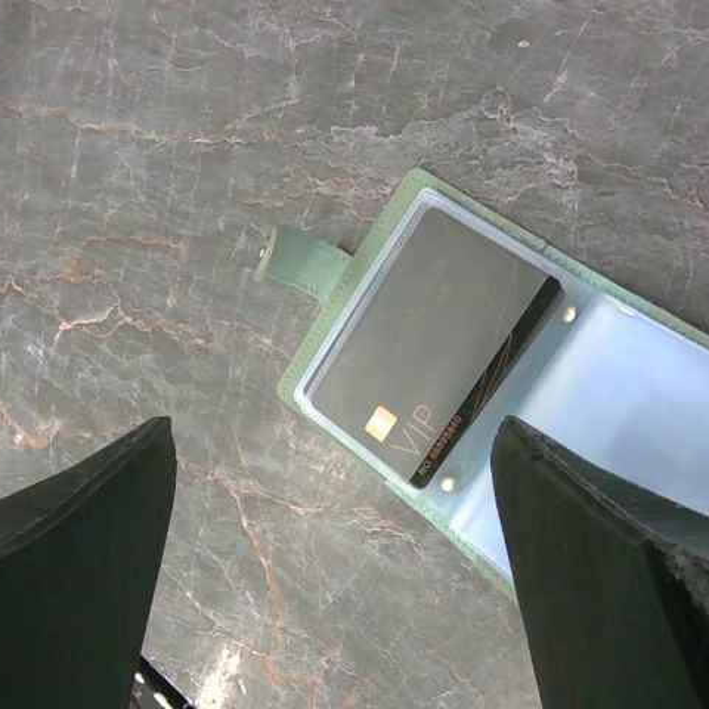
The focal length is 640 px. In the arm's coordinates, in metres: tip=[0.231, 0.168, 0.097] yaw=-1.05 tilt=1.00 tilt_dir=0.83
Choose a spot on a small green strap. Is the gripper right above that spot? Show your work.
Small green strap: pixel (305, 262)
Spot straight below the gripper: (433, 413)
Gap right in the picture ≈ -0.049 m
Gap up in the picture ≈ 0.057 m
Picture right, in the arm's axes = (cos(yaw), sin(yaw)) = (cos(-1.05), sin(-1.05)) = (0.498, -0.867)
Picture up, in the arm's axes = (-sin(yaw), cos(yaw)) = (0.867, 0.498)
Move = gap right × picture right + gap up × picture up = -0.049 × (0.498, -0.867) + 0.057 × (0.867, 0.498) = (0.025, 0.071) m
Target = tip + move = (0.231, 0.168) + (0.025, 0.071) = (0.256, 0.239) m
Length of the move = √(0.025² + 0.071²) = 0.075 m
Lined up (within 0.02 m)? 0.075 ≥ 0.02, so no
